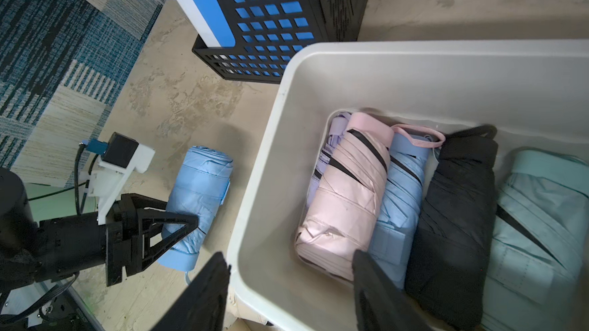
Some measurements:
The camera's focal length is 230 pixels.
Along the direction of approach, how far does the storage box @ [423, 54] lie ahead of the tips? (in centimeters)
~12.6 centimeters
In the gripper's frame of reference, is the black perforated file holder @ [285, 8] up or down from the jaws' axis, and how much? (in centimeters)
up by 9.6 centimeters
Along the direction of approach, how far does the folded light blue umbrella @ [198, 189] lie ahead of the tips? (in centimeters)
~18.8 centimeters
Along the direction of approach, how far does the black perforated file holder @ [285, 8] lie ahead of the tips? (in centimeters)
~21.0 centimeters
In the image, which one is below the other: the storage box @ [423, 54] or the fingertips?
the fingertips
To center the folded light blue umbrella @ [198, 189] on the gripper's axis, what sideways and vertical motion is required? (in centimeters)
left by 12.9 centimeters; down by 11.3 centimeters
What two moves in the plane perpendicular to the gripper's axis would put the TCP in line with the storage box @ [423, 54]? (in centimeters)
right by 10.5 centimeters; up by 6.4 centimeters
